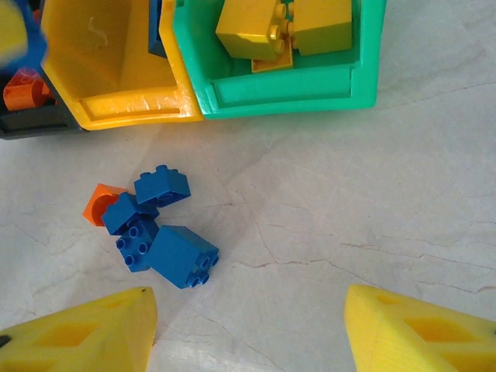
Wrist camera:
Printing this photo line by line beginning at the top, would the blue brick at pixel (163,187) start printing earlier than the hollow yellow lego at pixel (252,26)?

no

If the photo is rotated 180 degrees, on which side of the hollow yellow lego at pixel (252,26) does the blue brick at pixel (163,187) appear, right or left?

right

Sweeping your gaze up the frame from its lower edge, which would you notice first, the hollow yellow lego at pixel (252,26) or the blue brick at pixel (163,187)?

the blue brick

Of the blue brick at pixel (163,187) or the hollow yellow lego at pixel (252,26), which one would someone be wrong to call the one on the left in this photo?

the hollow yellow lego

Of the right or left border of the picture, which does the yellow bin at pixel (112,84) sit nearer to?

left

